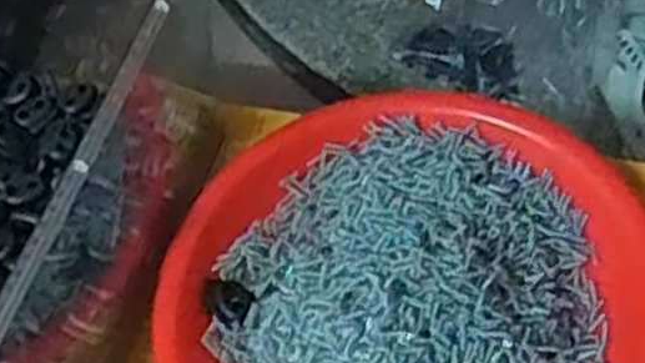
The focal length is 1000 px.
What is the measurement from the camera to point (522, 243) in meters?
0.465

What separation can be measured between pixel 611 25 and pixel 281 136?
0.681 metres

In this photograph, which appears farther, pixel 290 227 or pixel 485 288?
pixel 290 227

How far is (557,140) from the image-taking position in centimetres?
49.1

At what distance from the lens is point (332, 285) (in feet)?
1.451

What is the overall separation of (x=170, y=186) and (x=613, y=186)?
21.4 centimetres

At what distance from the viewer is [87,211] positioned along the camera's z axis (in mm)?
497

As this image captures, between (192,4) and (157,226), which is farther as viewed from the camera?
(192,4)

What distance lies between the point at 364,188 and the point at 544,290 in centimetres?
10.1

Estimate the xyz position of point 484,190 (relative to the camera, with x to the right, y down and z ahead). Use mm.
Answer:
(78, 4, 480)

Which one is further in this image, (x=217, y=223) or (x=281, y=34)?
(x=281, y=34)

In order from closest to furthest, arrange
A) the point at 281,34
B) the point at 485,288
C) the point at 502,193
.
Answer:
the point at 485,288, the point at 502,193, the point at 281,34

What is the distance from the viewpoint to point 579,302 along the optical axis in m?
0.460

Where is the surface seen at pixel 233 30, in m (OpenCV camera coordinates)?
(-0.107, -0.184, 1.260)

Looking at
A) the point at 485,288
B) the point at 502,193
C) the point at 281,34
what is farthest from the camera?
the point at 281,34

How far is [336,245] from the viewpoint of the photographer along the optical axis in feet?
1.535

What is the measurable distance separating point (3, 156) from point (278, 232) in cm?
15.2

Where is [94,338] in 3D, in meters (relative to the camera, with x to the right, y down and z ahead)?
(-0.099, 0.069, 0.445)

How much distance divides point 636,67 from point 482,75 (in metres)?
0.168

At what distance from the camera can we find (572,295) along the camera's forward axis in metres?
0.460

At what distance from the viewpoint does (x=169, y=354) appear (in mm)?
450

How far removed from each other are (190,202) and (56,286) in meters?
0.075

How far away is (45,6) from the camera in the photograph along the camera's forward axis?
0.591 metres
